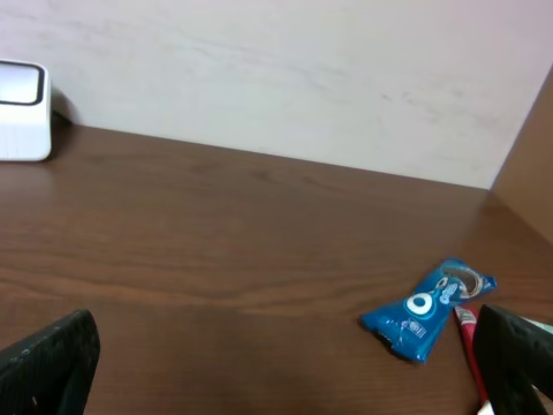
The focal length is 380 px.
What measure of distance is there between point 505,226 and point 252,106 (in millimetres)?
441

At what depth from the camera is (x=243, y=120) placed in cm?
58.5

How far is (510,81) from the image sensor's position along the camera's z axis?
599 millimetres

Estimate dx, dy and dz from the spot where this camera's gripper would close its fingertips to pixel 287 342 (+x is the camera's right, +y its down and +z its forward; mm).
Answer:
(8, 76, 209)

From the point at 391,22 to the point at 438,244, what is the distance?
0.323 metres

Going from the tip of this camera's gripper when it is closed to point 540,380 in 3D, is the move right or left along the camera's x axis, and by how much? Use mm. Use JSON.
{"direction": "right", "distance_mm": 51}

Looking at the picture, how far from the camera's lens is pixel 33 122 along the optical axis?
42.4 cm

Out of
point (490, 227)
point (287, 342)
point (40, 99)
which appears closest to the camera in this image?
point (287, 342)

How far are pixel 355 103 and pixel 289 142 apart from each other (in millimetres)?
121

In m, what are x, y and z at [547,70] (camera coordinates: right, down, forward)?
(0.442, -0.222, 0.597)

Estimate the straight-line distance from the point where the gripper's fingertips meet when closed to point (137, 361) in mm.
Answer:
208

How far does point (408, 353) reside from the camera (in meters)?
0.302

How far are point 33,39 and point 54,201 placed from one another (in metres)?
0.258

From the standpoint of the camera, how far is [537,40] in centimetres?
57.1

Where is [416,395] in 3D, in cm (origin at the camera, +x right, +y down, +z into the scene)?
(10.9, 14.6, 28.7)

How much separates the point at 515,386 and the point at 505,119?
26.56 inches

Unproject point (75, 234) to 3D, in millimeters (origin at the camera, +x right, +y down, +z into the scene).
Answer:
(-192, 26, 358)

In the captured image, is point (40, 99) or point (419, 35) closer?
point (40, 99)

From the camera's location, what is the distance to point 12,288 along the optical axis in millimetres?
290

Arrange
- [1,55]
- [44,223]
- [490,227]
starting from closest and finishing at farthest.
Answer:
1. [44,223]
2. [1,55]
3. [490,227]

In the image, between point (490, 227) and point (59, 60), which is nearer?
point (59, 60)

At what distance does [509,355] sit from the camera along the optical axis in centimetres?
8.0

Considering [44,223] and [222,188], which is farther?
[222,188]

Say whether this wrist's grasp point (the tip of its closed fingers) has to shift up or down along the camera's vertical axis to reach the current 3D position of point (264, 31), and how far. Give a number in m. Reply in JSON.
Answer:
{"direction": "up", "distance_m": 0.281}

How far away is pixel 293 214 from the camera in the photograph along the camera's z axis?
1.561 ft

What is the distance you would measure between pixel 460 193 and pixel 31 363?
0.703 meters

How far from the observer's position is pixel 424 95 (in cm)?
59.5
